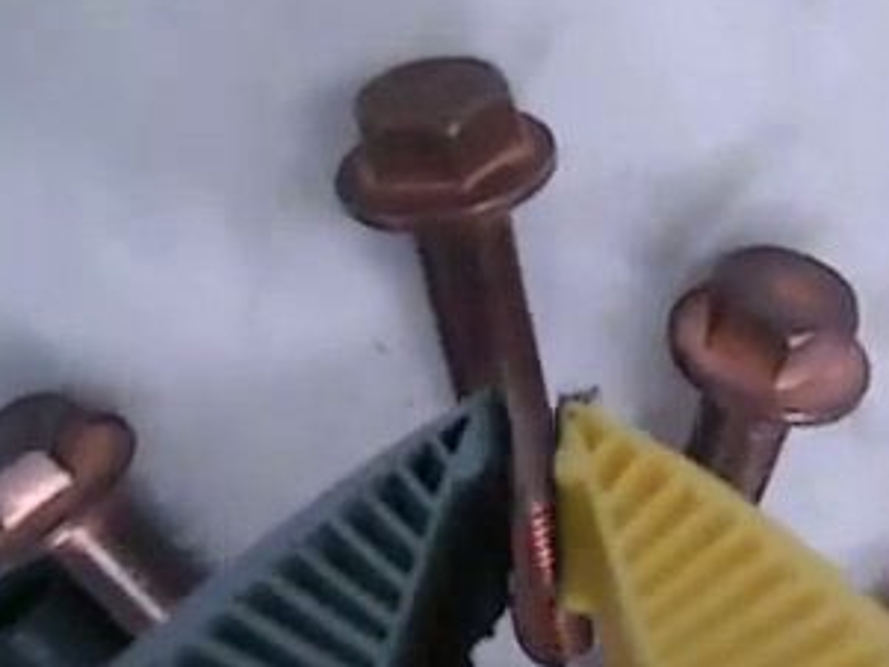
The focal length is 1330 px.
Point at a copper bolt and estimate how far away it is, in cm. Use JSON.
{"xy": [33, 485], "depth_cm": 14.6}
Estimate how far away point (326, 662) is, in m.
0.093
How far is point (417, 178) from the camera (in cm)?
13.0
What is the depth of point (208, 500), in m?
0.163
